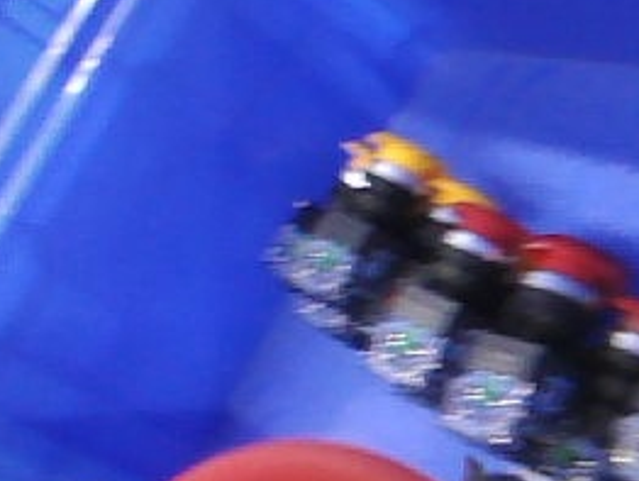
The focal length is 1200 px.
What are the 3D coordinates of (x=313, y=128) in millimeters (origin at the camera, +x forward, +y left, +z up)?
(608, 3, 57)

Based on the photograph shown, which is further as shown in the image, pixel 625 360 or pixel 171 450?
pixel 171 450

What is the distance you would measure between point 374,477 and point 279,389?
496 millimetres

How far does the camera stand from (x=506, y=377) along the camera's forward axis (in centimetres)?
41.5

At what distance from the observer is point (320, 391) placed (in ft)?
1.855

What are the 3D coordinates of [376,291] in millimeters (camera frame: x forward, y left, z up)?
(520, -25, -22)

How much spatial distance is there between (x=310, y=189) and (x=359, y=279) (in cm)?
11.2

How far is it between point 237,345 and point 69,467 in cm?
10.3

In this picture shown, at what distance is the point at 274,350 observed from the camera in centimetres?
60.3

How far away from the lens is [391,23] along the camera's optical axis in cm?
60.2

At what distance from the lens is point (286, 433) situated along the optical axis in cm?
56.8

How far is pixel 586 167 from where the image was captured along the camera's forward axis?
0.509 metres

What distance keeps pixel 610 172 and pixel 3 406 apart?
0.938ft

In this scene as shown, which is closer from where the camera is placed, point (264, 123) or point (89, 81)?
point (89, 81)

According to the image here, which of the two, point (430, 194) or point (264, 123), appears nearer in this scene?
point (430, 194)

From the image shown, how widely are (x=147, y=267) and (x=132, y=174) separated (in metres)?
0.046

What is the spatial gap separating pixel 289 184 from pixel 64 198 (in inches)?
4.78

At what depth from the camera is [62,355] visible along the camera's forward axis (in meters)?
0.553

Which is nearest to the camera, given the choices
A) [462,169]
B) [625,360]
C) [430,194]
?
[625,360]

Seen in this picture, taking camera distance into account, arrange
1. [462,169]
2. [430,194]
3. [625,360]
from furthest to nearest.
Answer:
[462,169] > [430,194] > [625,360]

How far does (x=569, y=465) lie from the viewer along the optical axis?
1.373ft

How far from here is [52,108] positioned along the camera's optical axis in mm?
580

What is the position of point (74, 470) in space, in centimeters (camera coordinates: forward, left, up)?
(57.0, 11.7, -11.0)
